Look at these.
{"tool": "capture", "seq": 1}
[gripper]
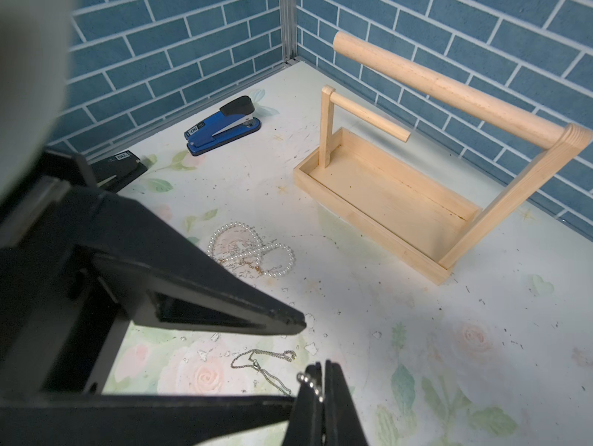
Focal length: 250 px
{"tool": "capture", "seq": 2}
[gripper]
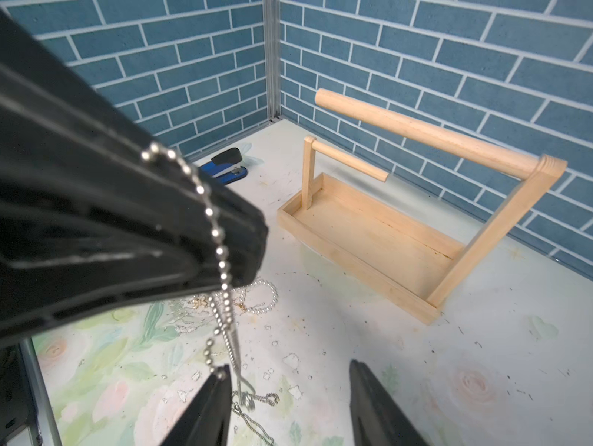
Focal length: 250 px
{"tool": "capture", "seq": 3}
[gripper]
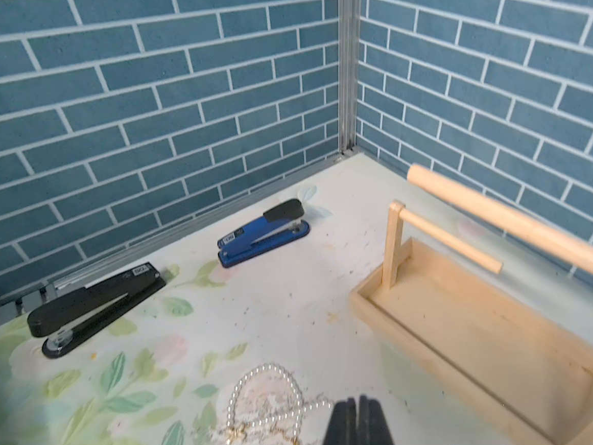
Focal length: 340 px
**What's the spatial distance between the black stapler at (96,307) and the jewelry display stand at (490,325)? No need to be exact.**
21 inches

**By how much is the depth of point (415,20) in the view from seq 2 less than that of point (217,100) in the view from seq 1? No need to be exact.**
6 inches

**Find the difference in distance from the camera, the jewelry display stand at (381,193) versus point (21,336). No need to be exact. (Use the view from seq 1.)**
16 inches

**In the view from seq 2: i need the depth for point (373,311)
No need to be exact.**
16 inches

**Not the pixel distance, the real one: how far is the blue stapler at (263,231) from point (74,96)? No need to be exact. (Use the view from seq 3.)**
12 inches

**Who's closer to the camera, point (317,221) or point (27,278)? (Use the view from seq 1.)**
point (27,278)

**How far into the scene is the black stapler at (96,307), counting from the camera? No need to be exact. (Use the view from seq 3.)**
20 inches

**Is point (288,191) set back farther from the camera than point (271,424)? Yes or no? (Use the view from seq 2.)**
yes

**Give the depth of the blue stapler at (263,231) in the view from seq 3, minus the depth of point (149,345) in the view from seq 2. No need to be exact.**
10 inches

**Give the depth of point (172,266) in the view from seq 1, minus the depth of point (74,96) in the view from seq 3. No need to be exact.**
-18 inches

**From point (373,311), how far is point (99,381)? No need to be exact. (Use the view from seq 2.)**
15 inches

